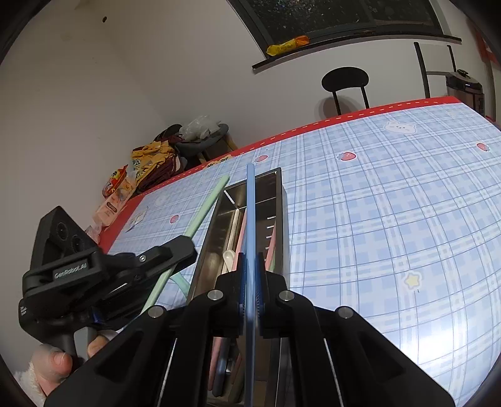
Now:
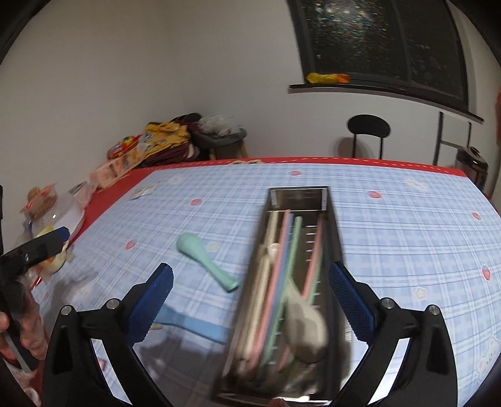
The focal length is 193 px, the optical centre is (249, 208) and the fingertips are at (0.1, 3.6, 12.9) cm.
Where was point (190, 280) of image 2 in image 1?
[168, 298]
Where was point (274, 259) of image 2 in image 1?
[229, 266]
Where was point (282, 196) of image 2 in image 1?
[243, 190]
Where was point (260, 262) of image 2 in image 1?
[218, 272]
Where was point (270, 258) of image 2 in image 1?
[226, 267]
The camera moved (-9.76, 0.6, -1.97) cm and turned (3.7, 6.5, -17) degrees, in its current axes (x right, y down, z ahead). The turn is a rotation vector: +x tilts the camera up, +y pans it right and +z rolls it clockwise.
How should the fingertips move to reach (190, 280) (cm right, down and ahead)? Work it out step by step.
In image 1: (168, 298)
Lens distortion: too large to triangulate
Depth ≈ 23.0 cm
Right of the camera ≈ -7.6 cm
Down from the camera ≈ 9.4 cm
From the fingertips = (right, down, depth) − fingertips = (-7.6, 9.4, 23.0) − (0.1, 3.6, 12.9) = (-7.7, 5.8, 10.1) cm
Between the fingers? no
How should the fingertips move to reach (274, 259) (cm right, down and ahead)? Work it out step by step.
In image 1: (229, 266)
Lens distortion: small
With the camera's turn undone = (229, 266) rotated by (-3.7, -6.5, 17) degrees = (187, 269)
Disparity in x = 187 − 274 = -87 px
Pixels from centre = 187 − 249 = -62 px
Depth = (focal length × move right − pixels from centre × move ahead) ÷ disparity = (193 × (-9.76) − (-62) × (-1.97)) ÷ (-87) = (-1883.68 − 122.14) ÷ (-87) = -2005.82 ÷ (-87) = 23.1 cm
Right of the camera ≈ 3.1 cm
Down from the camera ≈ 6.2 cm
From the fingertips = (right, down, depth) − fingertips = (3.1, 6.2, 23.1) − (0.1, 3.6, 12.9) = (3.0, 2.6, 10.2) cm
Between the fingers? no
